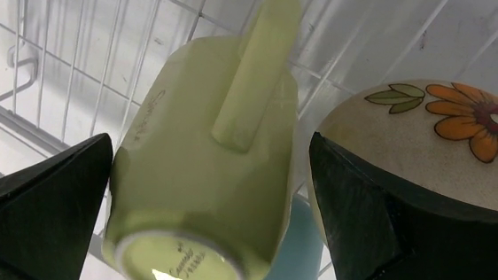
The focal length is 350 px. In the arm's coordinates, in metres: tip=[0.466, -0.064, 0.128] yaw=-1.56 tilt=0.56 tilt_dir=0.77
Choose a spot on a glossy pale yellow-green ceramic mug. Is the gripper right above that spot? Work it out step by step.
Glossy pale yellow-green ceramic mug: pixel (215, 157)
Going straight down, the gripper lands at: (209, 144)
Error right in the picture ≈ 0.014 m
Error up in the picture ≈ 0.015 m, ignoring height (the point only appears below the landing spot because of the viewpoint)
Picture right, in the arm's axes = (cos(yaw), sin(yaw)) = (cos(-1.56), sin(-1.56)) = (0.011, -1.000)
Picture up, in the arm's axes = (-sin(yaw), cos(yaw)) = (1.000, 0.011)
Move = error right × picture right + error up × picture up = 0.014 × (0.011, -1.000) + 0.015 × (1.000, 0.011) = (0.015, -0.014) m
Target = tip + move = (0.466, -0.064) + (0.015, -0.014) = (0.481, -0.078) m
Distance to move = √(0.015² + (-0.014)²) = 0.021 m
Lined up (within 0.02 m)? 0.021 ≥ 0.02, so no
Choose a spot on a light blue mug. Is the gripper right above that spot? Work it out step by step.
Light blue mug: pixel (298, 263)
Going straight down, the gripper lands at: (209, 144)
Error right in the picture ≈ 0.041 m
Error up in the picture ≈ -0.090 m
Picture right, in the arm's axes = (cos(yaw), sin(yaw)) = (cos(-1.56), sin(-1.56)) = (0.011, -1.000)
Picture up, in the arm's axes = (-sin(yaw), cos(yaw)) = (1.000, 0.011)
Move = error right × picture right + error up × picture up = 0.041 × (0.011, -1.000) + (-0.090) × (1.000, 0.011) = (-0.090, -0.042) m
Target = tip + move = (0.466, -0.064) + (-0.090, -0.042) = (0.376, -0.106) m
Distance to move = √((-0.090)² + (-0.042)²) = 0.099 m
Lined up (within 0.02 m)? 0.099 ≥ 0.02, so no
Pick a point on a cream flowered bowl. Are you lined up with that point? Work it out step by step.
Cream flowered bowl: pixel (414, 124)
Going straight down, the gripper lands at: (209, 144)
Error right in the picture ≈ 0.079 m
Error up in the picture ≈ 0.008 m
Picture right, in the arm's axes = (cos(yaw), sin(yaw)) = (cos(-1.56), sin(-1.56)) = (0.011, -1.000)
Picture up, in the arm's axes = (-sin(yaw), cos(yaw)) = (1.000, 0.011)
Move = error right × picture right + error up × picture up = 0.079 × (0.011, -1.000) + 0.008 × (1.000, 0.011) = (0.009, -0.079) m
Target = tip + move = (0.466, -0.064) + (0.009, -0.079) = (0.475, -0.143) m
Distance to move = √(0.009² + (-0.079)²) = 0.080 m
Lined up (within 0.02 m)? 0.080 ≥ 0.02, so no
